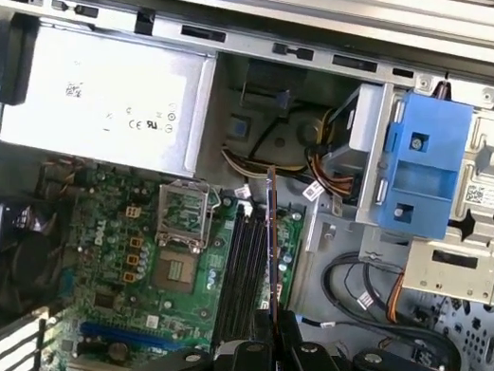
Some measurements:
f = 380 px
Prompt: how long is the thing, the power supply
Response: I'd say 115 millimeters.

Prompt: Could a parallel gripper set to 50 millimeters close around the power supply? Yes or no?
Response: No.

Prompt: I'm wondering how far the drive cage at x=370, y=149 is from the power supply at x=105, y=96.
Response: It comes to 170 millimeters.

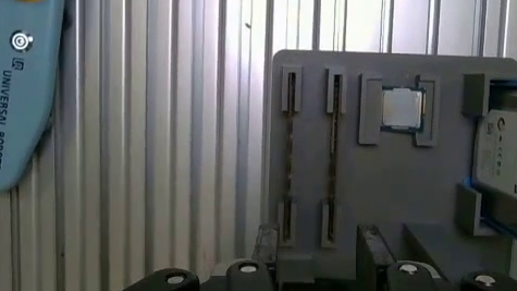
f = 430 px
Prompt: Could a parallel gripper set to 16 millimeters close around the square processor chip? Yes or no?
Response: No.

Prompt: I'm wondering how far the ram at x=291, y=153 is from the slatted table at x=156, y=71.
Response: It comes to 134 millimeters.

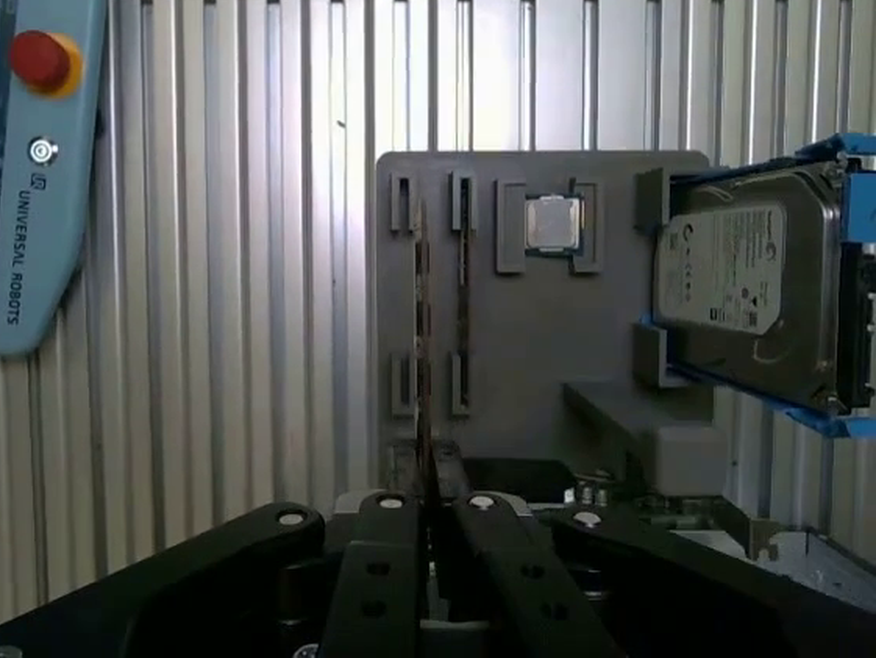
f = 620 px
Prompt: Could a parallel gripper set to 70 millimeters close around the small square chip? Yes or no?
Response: Yes.

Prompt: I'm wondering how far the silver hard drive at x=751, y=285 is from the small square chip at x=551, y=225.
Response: It comes to 119 millimeters.

